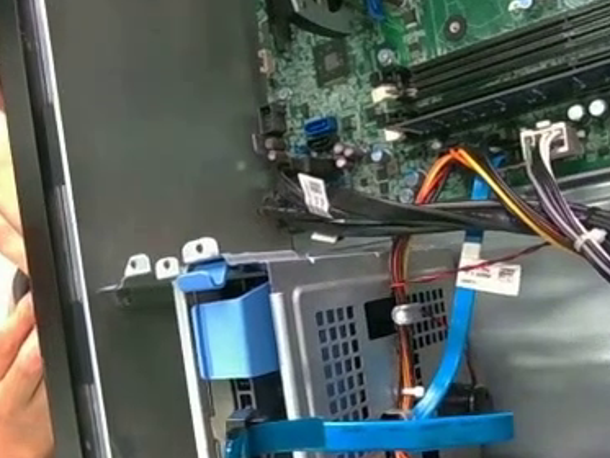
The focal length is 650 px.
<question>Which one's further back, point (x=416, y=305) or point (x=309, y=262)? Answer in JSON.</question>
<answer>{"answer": "point (x=416, y=305)"}</answer>
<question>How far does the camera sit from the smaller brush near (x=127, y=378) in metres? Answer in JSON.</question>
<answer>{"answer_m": null}</answer>
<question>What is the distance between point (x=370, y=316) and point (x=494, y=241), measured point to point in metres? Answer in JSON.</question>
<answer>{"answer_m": 0.062}</answer>
